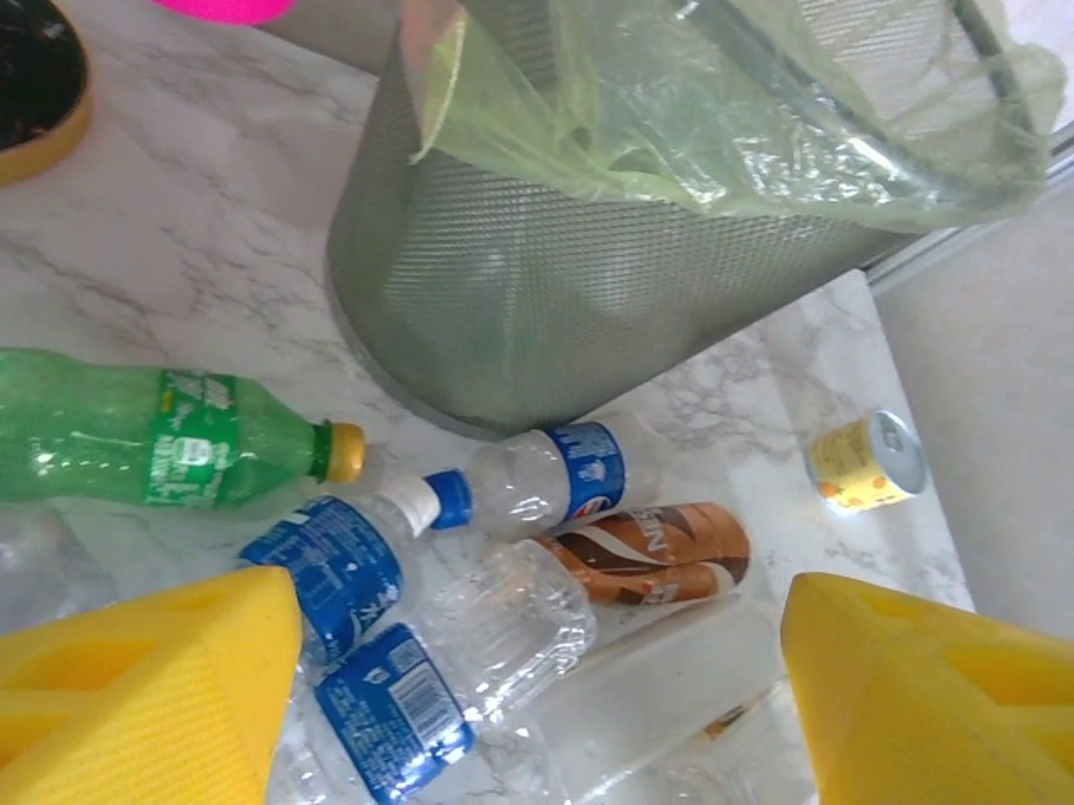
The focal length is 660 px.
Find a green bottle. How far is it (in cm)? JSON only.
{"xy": [151, 445], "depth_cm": 26.2}
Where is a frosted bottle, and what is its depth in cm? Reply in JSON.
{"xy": [672, 688], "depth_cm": 35.1}
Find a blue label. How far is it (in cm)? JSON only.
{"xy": [396, 711], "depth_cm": 26.1}
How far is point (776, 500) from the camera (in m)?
0.53
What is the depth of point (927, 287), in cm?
77.3
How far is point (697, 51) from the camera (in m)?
0.16
